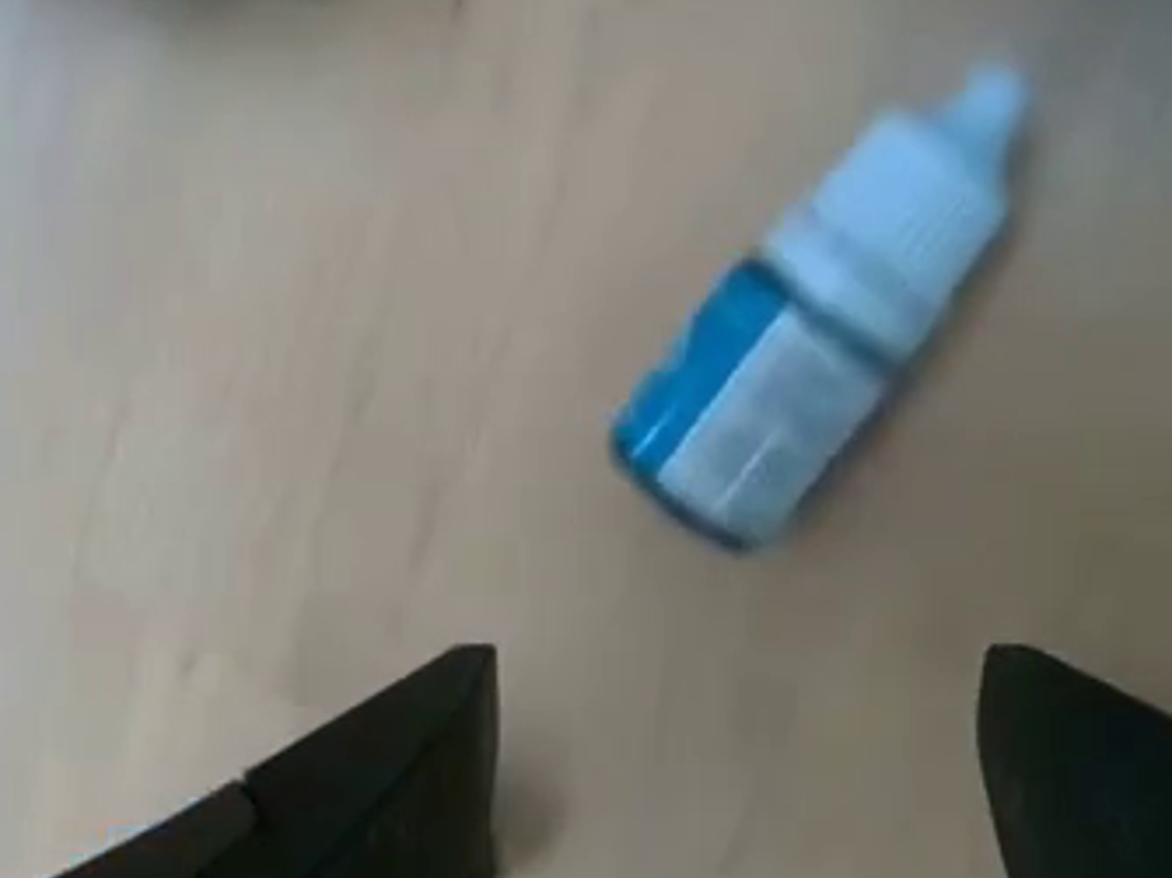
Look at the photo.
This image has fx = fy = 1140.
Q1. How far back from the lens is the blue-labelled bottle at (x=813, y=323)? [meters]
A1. 0.099 m, roughly.

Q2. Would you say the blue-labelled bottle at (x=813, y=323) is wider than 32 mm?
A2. nope

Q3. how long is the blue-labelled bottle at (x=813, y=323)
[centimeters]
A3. That's around 5.1 cm.

